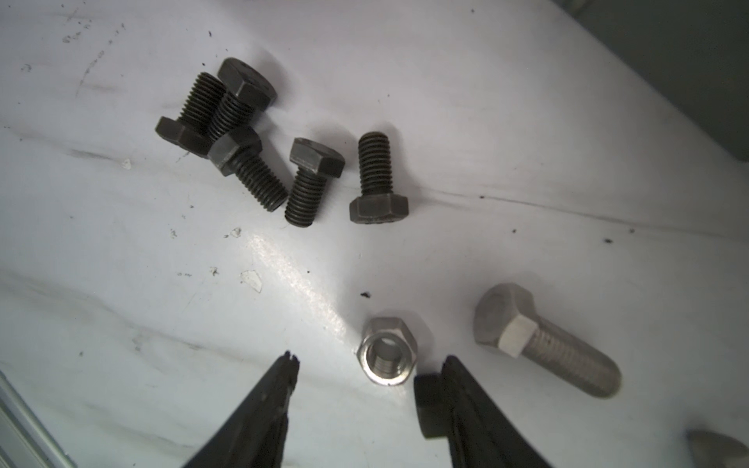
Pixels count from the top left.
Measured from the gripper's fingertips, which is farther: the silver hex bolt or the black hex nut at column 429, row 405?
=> the silver hex bolt
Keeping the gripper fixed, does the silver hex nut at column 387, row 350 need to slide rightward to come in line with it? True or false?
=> false
